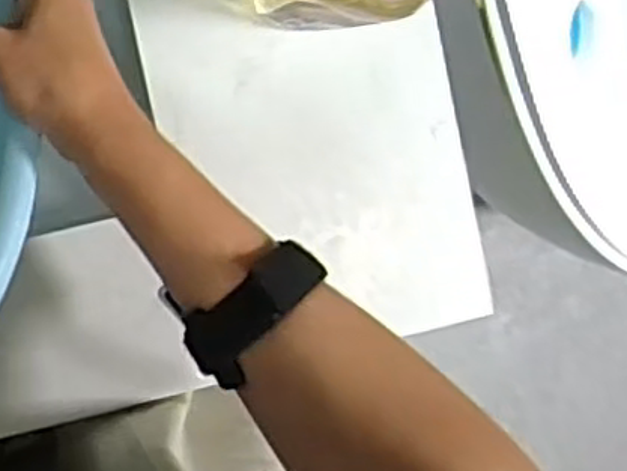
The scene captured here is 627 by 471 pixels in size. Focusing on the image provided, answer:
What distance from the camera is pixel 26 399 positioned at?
0.532 meters

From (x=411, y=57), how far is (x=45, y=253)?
0.825ft

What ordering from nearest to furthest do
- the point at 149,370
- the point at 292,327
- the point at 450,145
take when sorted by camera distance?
the point at 292,327 < the point at 149,370 < the point at 450,145

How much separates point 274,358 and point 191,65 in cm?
22.8

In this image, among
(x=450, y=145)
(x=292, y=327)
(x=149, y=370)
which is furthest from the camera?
(x=450, y=145)

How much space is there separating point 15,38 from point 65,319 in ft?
0.674

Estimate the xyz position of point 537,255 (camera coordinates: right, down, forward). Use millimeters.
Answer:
(346, 24, 1643)

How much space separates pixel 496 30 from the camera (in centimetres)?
108.0

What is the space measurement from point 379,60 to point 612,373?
1.390 metres

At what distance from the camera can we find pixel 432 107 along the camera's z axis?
0.594 metres

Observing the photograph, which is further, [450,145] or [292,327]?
[450,145]

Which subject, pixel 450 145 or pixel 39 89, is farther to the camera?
pixel 450 145

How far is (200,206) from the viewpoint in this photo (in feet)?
1.233

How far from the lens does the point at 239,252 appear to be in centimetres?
37.1

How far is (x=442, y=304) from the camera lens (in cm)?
62.1

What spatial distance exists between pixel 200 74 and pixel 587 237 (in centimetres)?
80.7

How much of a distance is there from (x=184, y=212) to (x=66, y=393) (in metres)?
0.218

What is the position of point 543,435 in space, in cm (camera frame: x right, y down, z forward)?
(36.8, 33.1, 176.6)

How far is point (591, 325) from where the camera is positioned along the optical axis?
1767mm

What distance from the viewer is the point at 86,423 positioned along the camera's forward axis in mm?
560

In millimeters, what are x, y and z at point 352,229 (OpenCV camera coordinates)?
(21, -5, 593)

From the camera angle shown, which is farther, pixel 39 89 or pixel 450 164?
pixel 450 164

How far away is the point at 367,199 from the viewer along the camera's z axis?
593 millimetres
